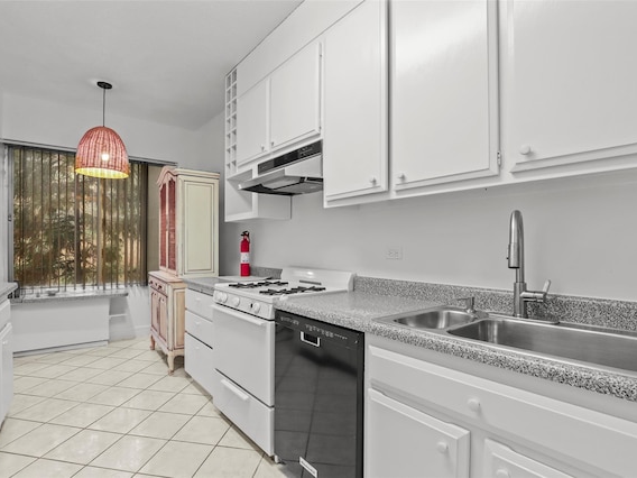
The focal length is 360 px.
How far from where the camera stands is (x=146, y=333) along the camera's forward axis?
173 inches

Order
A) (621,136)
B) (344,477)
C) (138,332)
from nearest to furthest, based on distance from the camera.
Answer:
(621,136) < (344,477) < (138,332)

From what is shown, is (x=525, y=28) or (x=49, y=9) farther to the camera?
(x=49, y=9)

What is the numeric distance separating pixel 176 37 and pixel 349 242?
1.89m

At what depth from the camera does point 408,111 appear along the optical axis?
1.58 meters

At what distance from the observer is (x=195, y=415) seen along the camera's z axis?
245cm

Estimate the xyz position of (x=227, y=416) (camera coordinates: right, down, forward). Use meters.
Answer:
(-0.60, 1.16, 2.35)

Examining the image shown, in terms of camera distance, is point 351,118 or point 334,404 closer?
point 334,404

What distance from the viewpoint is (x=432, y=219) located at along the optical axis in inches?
74.2

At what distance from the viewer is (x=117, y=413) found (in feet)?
8.04

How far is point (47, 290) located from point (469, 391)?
432cm

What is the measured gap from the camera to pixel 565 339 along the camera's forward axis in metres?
1.30

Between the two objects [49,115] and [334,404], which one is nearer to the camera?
[334,404]

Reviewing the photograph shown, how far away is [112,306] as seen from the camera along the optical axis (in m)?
4.19

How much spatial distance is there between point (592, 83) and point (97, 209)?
445 cm

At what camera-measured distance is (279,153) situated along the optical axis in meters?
2.40

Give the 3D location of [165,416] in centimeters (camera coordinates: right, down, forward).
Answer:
(-104, 120, 242)

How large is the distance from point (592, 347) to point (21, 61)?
13.4 ft

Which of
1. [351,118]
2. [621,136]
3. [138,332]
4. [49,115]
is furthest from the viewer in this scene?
[138,332]

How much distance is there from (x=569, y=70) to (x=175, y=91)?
3.27 meters

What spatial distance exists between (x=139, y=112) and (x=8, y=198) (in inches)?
61.4

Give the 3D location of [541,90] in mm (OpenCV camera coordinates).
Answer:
(715, -478, 1181)

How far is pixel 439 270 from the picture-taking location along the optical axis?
184 centimetres
